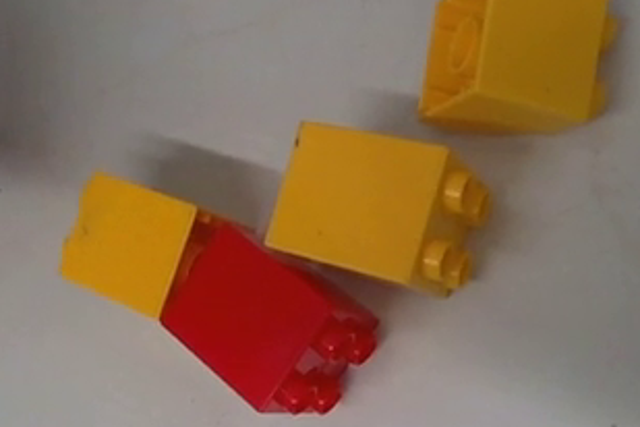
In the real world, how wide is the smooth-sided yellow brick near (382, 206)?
Just about 31 mm.
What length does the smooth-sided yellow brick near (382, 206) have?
That's around 47 mm.
